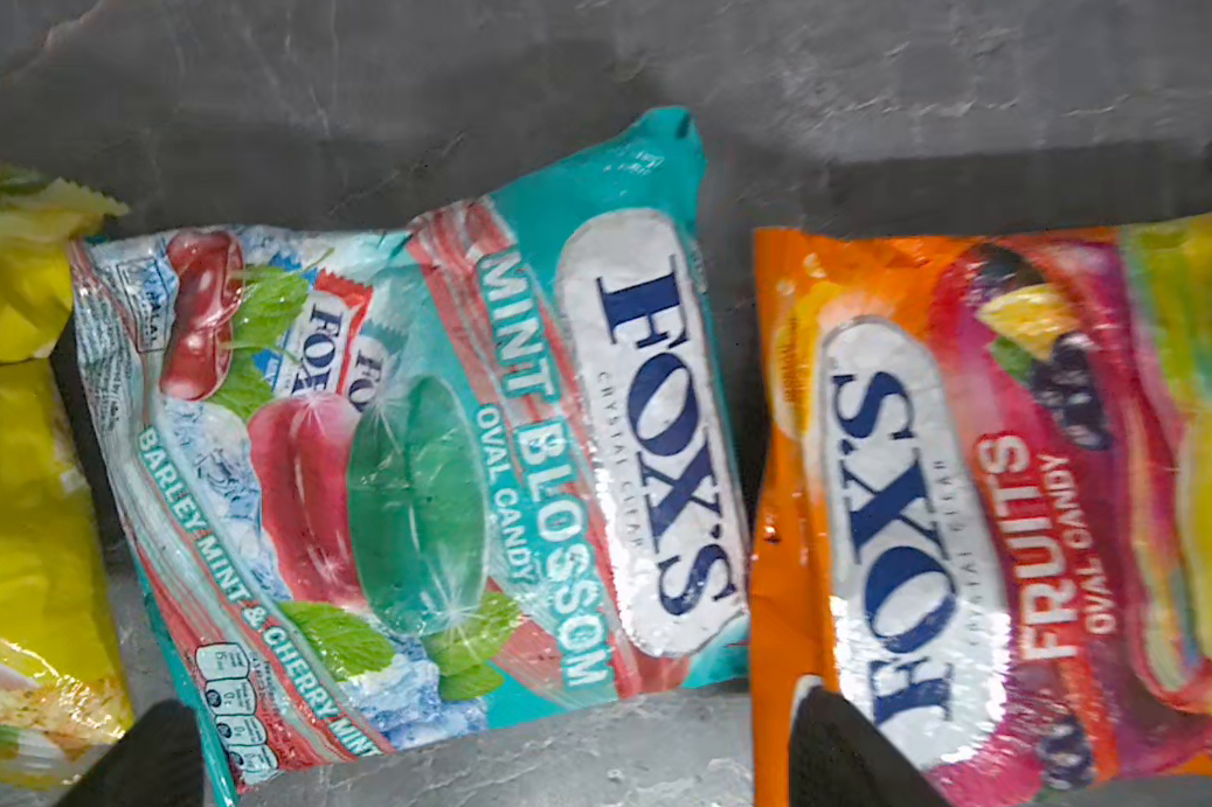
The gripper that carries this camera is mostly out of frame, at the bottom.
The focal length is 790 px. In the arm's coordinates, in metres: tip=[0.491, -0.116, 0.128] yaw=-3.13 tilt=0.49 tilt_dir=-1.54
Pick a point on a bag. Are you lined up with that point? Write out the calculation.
Bag: pixel (417, 445)
Spot straight below the gripper: (501, 557)
Error right in the image ≈ -0.018 m
Error up in the image ≈ 0.023 m
Image right, in the arm's axes = (cos(yaw), sin(yaw)) = (cos(-3.13), sin(-3.13)) = (-1.000, -0.012)
Image up, in the arm's axes = (-sin(yaw), cos(yaw)) = (0.012, -1.000)
Move = error right × image right + error up × image up = -0.018 × (-1.000, -0.012) + 0.023 × (0.012, -1.000) = (0.018, -0.023) m
New position = tip + move = (0.491, -0.116) + (0.018, -0.023) = (0.509, -0.139) m
Distance to move = √(0.018² + (-0.023)²) = 0.029 m
Lined up (within 0.02 m)? 0.029 ≥ 0.02, so no
